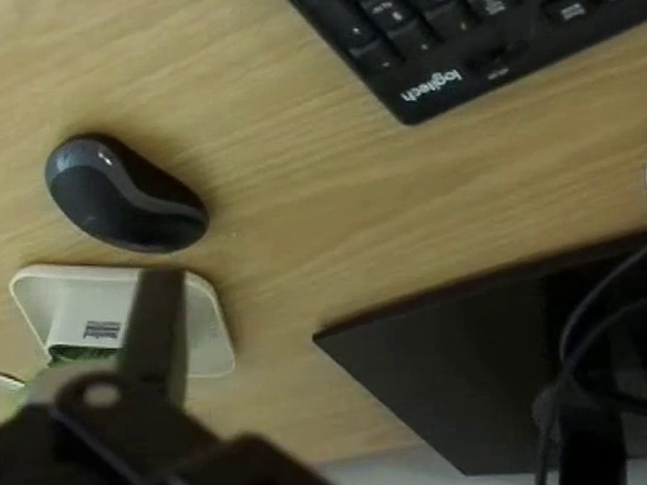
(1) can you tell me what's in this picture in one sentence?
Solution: a wooden desk seen at an odd angle from above, with a computer mouse, part of a logitech keyboard, a flat dark panel with cables near it, a whitish object with a label, and a blurry dark gripper in the lower left corner.
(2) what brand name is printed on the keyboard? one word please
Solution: logitech
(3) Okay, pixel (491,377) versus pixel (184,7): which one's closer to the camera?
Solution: Pixel (184,7).
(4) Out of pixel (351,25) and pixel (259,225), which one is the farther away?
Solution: Pixel (259,225).
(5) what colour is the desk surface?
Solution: light wood brown
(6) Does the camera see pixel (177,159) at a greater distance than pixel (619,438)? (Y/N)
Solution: N.
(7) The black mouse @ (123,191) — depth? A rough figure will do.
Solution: Around 509 millimetres.
